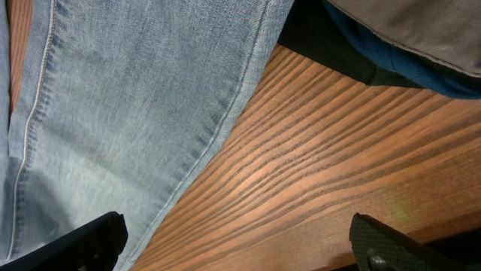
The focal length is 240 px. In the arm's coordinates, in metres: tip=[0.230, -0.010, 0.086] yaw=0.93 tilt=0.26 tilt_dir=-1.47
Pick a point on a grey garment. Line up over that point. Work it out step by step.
Grey garment: pixel (431, 27)
Where the gripper would land: (265, 106)
Error right in the image ≈ 0.064 m
Error up in the image ≈ 0.064 m
Image right, in the arm's axes = (cos(yaw), sin(yaw)) = (cos(0.93), sin(0.93)) = (0.598, 0.802)
Image up, in the arm's axes = (-sin(yaw), cos(yaw)) = (-0.802, 0.598)
Move = error right * image right + error up * image up = 0.064 * (0.598, 0.802) + 0.064 * (-0.802, 0.598) = (-0.013, 0.090) m
Goal = tip + move = (0.230, -0.010) + (-0.013, 0.090) = (0.217, 0.080) m
Distance to move = sqrt((-0.013)^2 + 0.090^2) = 0.091 m
Already lined up (within 0.02 m)? 0.091 >= 0.02, so no
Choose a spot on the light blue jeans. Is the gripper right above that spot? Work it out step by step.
Light blue jeans: pixel (144, 67)
Where the gripper would land: (265, 106)
Error right in the image ≈ -0.090 m
Error up in the image ≈ 0.023 m
Image right, in the arm's axes = (cos(yaw), sin(yaw)) = (cos(0.93), sin(0.93)) = (0.598, 0.802)
Image up, in the arm's axes = (-sin(yaw), cos(yaw)) = (-0.802, 0.598)
Move = error right * image right + error up * image up = -0.090 * (0.598, 0.802) + 0.023 * (-0.802, 0.598) = (-0.072, -0.058) m
Goal = tip + move = (0.230, -0.010) + (-0.072, -0.058) = (0.158, -0.068) m
Distance to move = sqrt((-0.072)^2 + (-0.058)^2) = 0.092 m
Lined up (within 0.02 m)? 0.092 >= 0.02, so no
